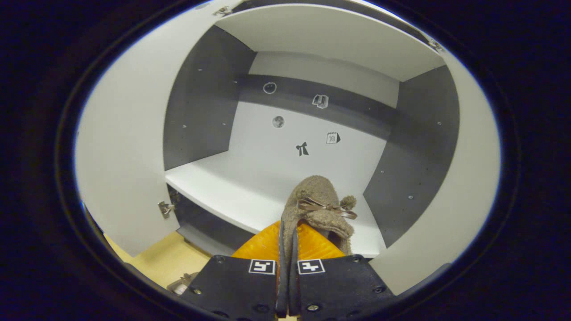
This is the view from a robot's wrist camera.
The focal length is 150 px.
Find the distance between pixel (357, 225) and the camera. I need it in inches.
9.5in.
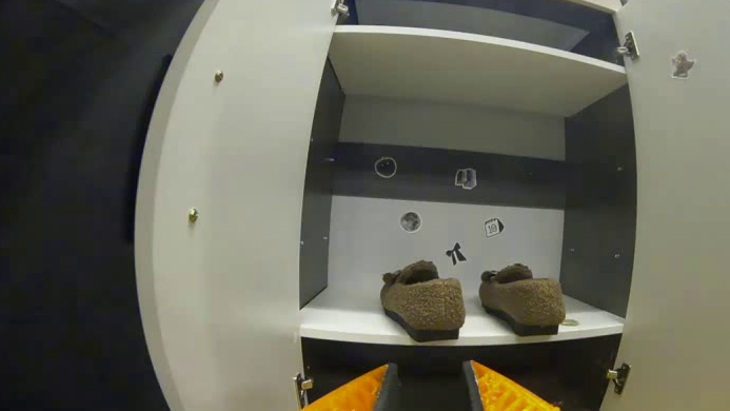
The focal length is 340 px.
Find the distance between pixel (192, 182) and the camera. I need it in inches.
6.8in.
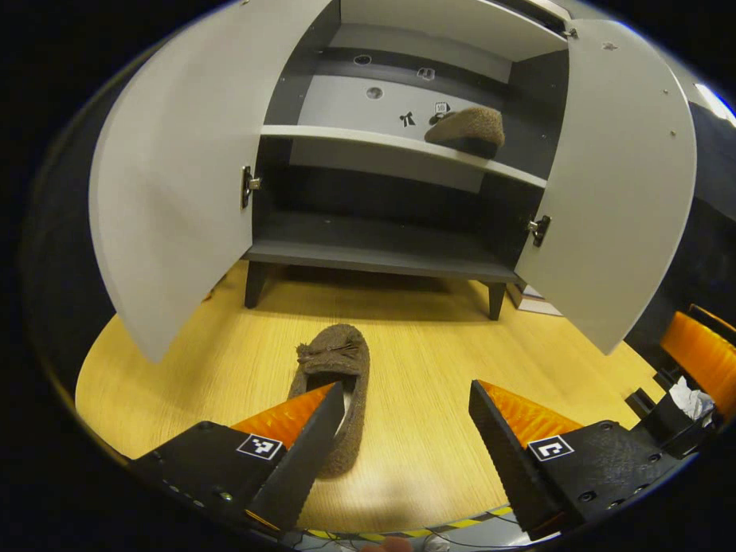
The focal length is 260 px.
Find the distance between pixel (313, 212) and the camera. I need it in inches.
20.8in.
